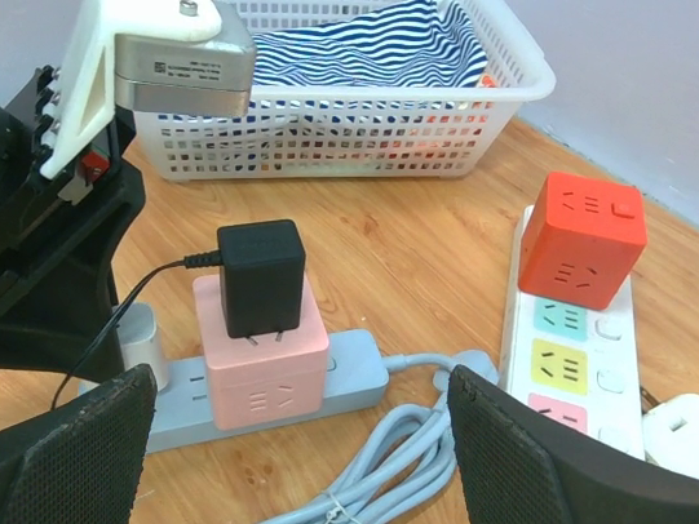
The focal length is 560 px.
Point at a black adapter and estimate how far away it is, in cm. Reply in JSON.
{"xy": [260, 245], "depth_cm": 23.5}
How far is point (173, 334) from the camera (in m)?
0.37
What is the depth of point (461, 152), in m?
0.46
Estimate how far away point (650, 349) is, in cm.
39.0
